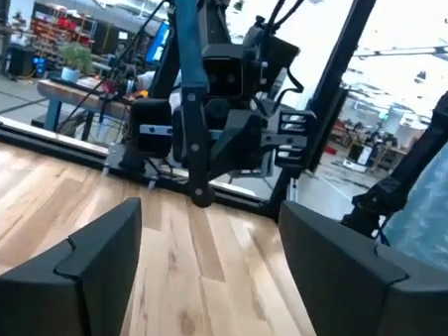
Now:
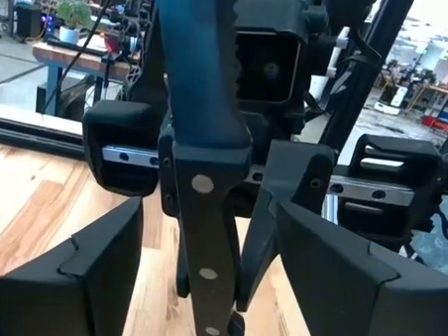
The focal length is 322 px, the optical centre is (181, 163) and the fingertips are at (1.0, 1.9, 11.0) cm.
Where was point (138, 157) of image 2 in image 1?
[160, 128]
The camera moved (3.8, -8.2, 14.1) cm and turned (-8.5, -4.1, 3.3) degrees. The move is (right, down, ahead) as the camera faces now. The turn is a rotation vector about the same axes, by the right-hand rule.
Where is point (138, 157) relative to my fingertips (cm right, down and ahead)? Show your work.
In image 1: (160, 128)
Lens distortion: small
With the camera's turn undone = (160, 128) rotated by (8.5, 4.1, -3.3) degrees = (179, 79)
Shift in y = 79 - 157 = -78 px
Pixels from centre = 79 - 163 = -84 px
Depth = (focal length * move down - pixels from centre * move ahead) / shift = (322 * (-8.2) - (-84) * 14.1) / (-78) = (-2640.4 - (-1184.4)) / (-78) = -1456 / (-78) = 18.7 cm
Right of the camera = (x - centre x) * depth / focal length = (138 - 181) * 18.7 / 322 = -2.5 cm
Down from the camera = (y - centre y) * depth / focal length = (157 - 163) * 18.7 / 322 = -0.3 cm
From the fingertips = (right, down, depth) - fingertips = (-2.5, -0.3, 18.7) - (1.0, 1.9, 11.0) = (-3.5, -2.2, 7.7) cm
Between the fingers? no
